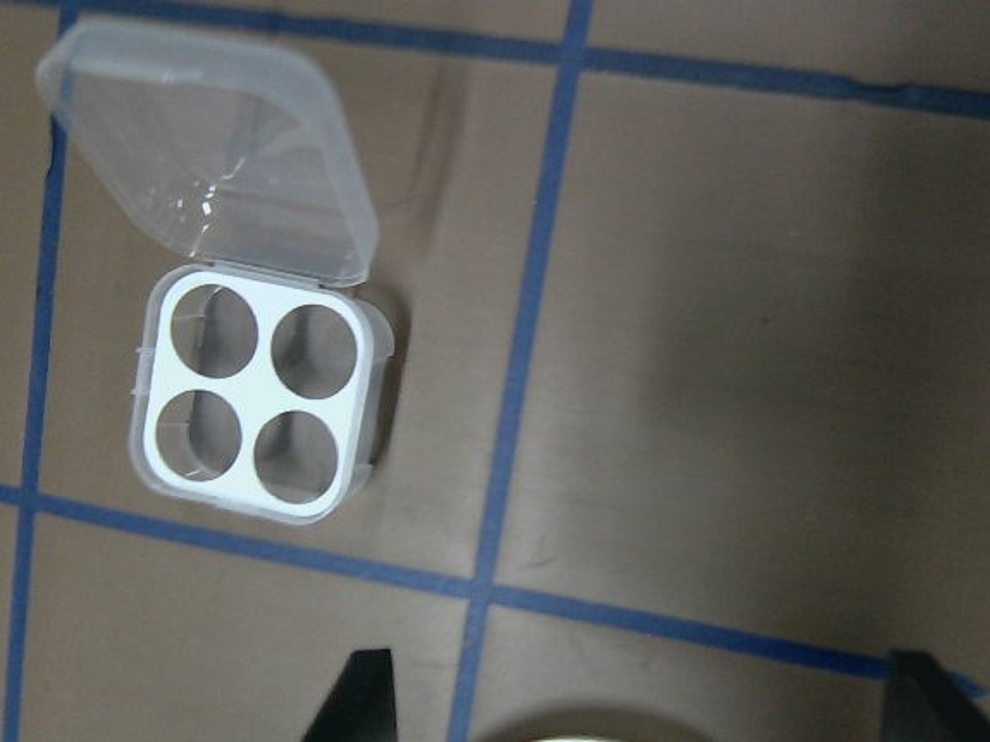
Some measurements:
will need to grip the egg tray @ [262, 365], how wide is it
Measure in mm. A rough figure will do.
Approximately 107 millimeters.
